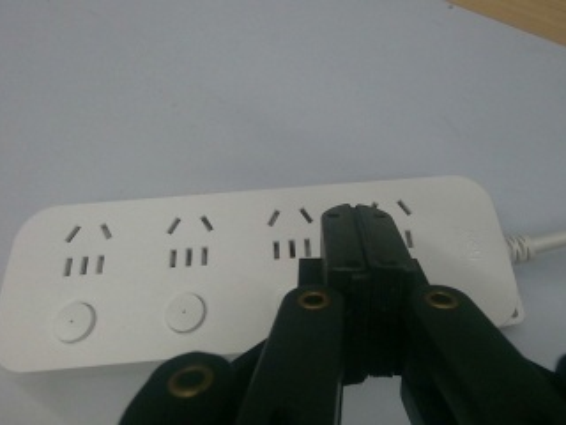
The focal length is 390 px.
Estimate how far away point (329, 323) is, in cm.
6.6
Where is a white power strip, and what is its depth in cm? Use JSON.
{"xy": [147, 278], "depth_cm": 15.2}
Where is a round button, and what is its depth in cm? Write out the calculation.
Location: (75, 319)
Edges: (55, 322), (94, 322)
Apparent size = 94 − 55 = 39 px
Physical size ≈ 1.5 cm
Depth = focal length × physical size / apparent size = 390 × 1.5 / 39 = 15.0 cm
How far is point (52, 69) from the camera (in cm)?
23.6
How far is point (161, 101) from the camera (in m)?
0.227
